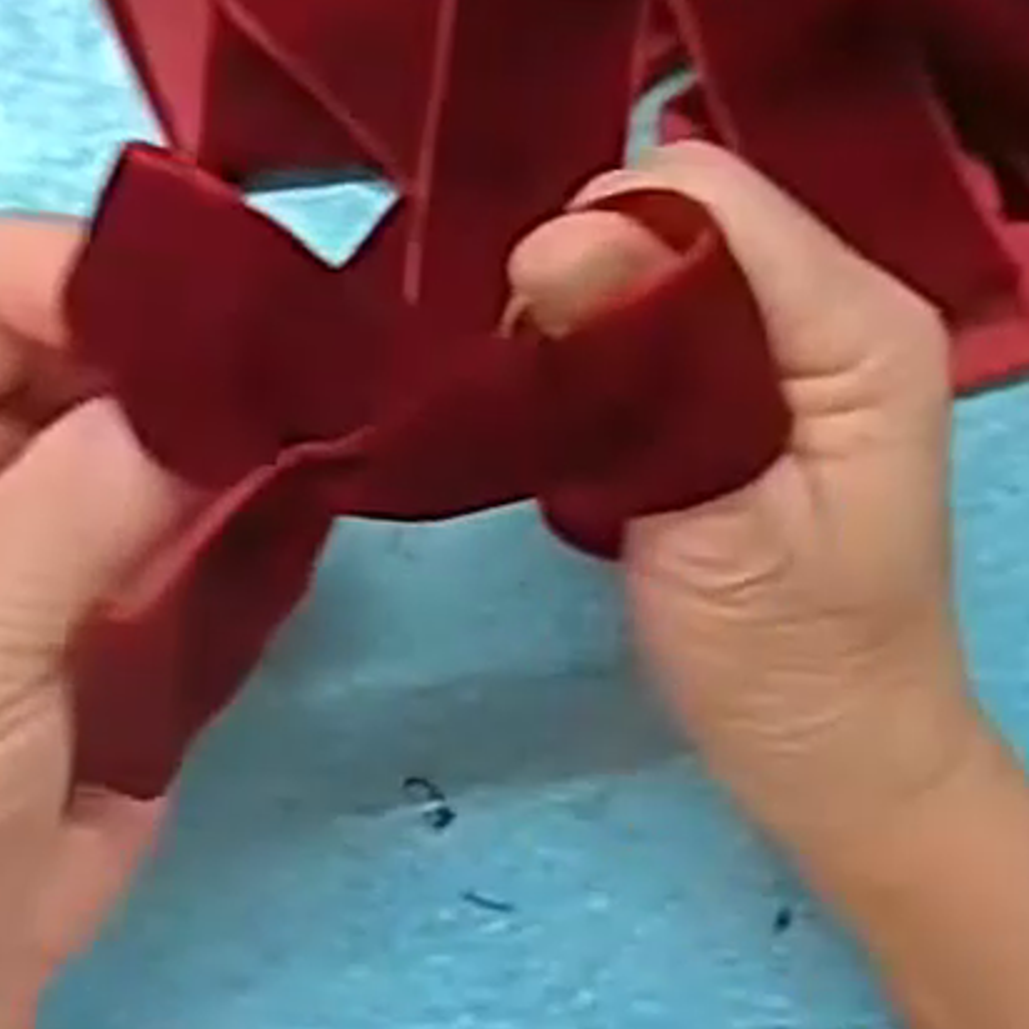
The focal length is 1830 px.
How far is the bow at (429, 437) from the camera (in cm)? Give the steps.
Edges: (83, 362), (774, 362)
Actual size: about 9.5 cm
Apparent size = 774 - 83 = 691 px
Depth = focal length * actual size / apparent size = 1830 * 9.5 / 691 = 25.2 cm
